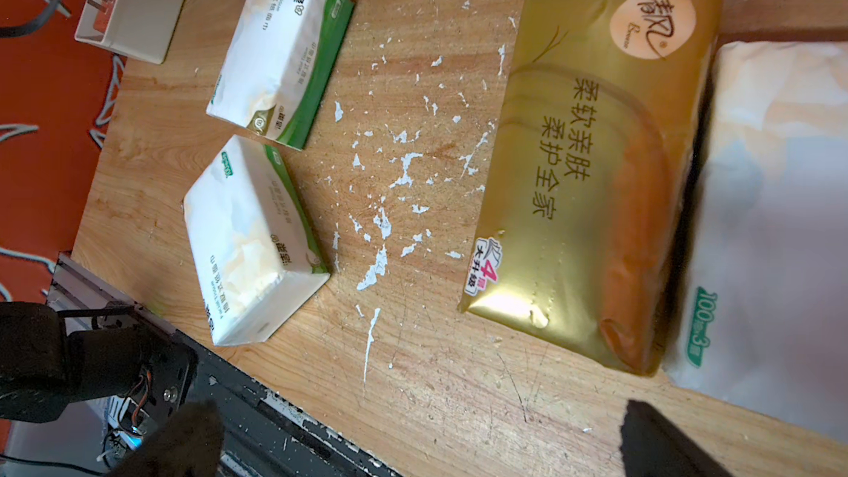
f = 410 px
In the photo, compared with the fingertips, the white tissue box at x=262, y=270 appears higher.
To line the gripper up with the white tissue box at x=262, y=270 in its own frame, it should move 12.0 centimeters to the left and 8.9 centimeters down.
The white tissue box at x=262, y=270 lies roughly 23.1 centimeters from the fingertips.
